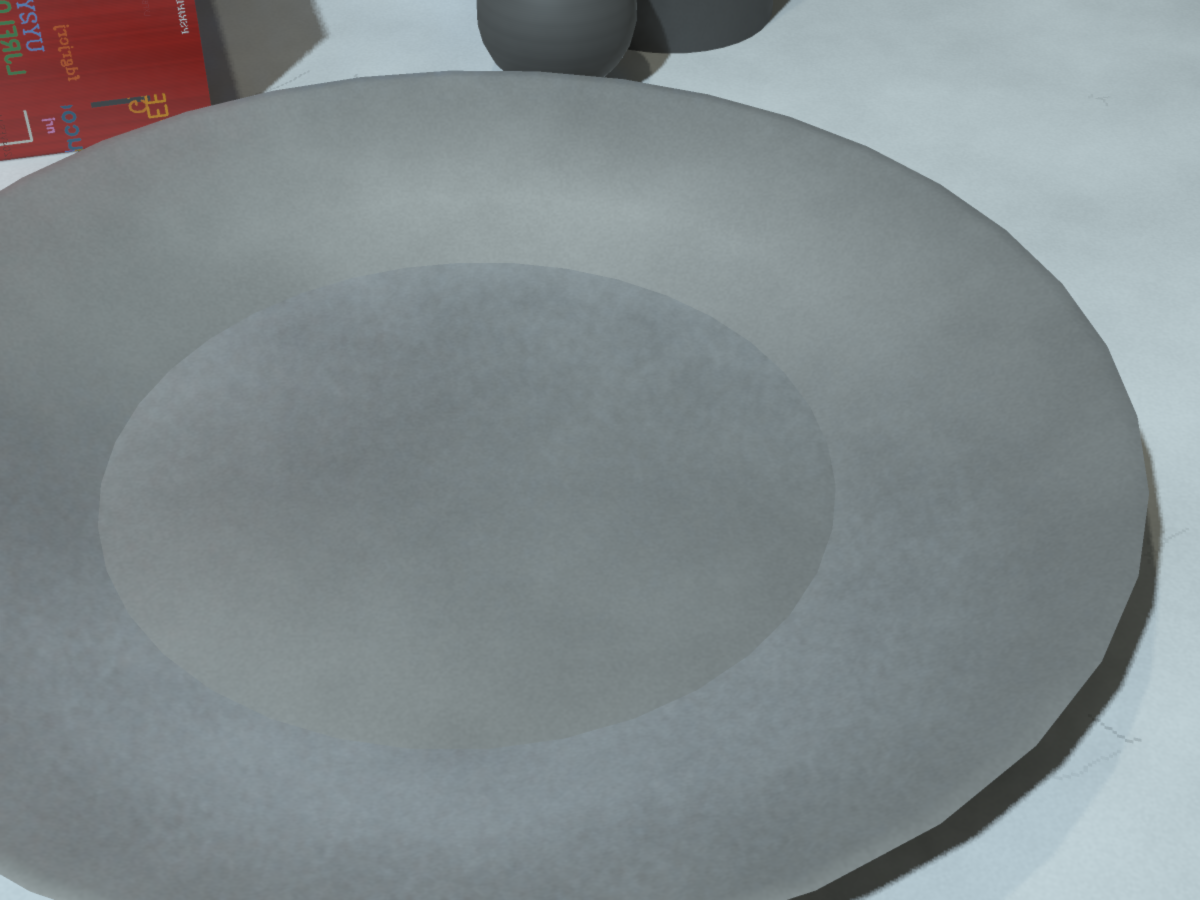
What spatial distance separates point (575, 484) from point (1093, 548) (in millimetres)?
89

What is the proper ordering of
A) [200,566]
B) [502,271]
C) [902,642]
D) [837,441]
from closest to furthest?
[902,642] < [200,566] < [837,441] < [502,271]

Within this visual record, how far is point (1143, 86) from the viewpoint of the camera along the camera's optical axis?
41.3cm

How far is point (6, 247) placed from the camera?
311 millimetres

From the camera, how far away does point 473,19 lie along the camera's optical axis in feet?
1.433

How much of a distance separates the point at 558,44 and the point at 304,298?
9.9 cm

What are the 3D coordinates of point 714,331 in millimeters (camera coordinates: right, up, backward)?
(23, 24, -321)

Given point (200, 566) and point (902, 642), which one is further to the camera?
point (200, 566)

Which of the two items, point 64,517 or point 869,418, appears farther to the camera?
point 869,418

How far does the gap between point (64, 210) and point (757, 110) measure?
0.485 feet

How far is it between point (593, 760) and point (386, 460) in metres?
0.080

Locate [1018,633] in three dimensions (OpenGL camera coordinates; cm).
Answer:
(6.2, -2.7, -23.8)

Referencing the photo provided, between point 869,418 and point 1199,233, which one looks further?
point 1199,233

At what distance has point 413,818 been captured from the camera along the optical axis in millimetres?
221

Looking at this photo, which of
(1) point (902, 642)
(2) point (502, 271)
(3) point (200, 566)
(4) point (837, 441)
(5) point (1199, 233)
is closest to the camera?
(1) point (902, 642)

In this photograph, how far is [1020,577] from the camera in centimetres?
24.9

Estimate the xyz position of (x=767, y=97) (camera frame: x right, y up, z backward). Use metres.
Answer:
(0.043, 0.090, -0.405)

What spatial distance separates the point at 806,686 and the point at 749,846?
41mm

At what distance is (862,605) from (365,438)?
0.097m

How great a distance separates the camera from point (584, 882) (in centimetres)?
20.3

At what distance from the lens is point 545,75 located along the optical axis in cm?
36.1

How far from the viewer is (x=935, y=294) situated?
310 mm

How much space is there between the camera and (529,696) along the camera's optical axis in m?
0.246
